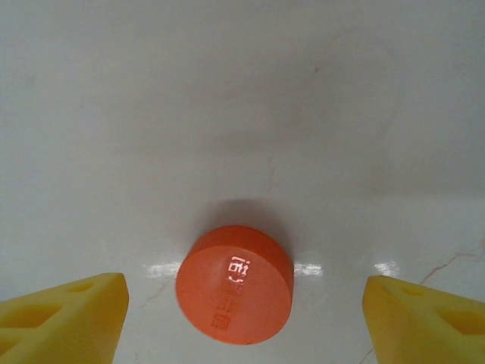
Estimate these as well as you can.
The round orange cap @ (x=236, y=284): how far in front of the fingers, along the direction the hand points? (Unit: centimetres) I'd say 2.2 cm.
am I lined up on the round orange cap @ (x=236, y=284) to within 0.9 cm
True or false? false
